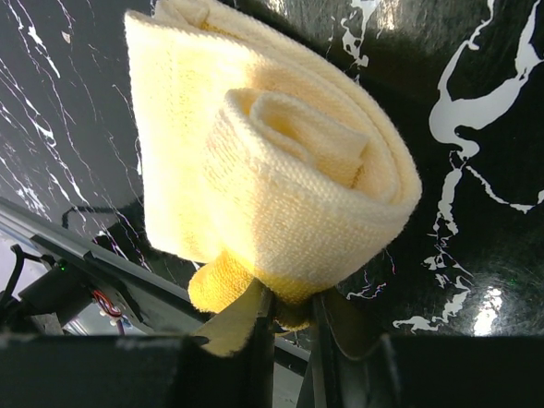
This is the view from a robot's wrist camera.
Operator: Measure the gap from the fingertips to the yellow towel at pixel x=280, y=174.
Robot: Looks like 62 millimetres.
